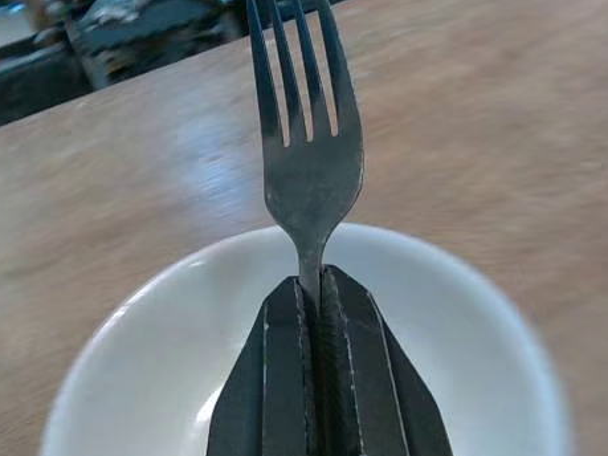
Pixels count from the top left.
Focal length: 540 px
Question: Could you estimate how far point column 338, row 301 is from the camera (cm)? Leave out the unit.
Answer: 9

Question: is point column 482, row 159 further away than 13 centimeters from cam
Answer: Yep.

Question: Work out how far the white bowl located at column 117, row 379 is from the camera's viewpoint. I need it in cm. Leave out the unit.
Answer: 19

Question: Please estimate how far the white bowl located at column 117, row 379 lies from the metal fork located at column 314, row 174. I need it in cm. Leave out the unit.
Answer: 11

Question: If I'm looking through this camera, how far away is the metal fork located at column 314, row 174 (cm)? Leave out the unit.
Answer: 12

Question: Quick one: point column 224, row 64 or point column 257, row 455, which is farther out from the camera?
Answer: point column 224, row 64

